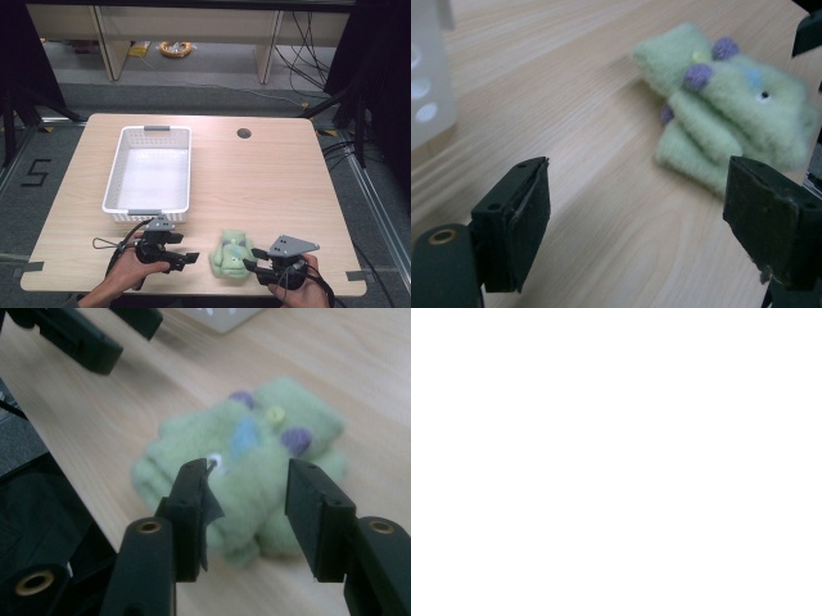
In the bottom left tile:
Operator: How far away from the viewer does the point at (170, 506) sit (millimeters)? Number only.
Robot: 73
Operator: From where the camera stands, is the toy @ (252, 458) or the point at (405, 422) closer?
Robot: toy @ (252, 458)
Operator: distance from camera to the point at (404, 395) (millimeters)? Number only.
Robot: 192
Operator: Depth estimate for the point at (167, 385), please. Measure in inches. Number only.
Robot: 9.0
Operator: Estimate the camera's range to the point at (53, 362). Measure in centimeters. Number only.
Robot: 26.6
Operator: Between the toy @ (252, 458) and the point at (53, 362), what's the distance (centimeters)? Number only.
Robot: 22.8
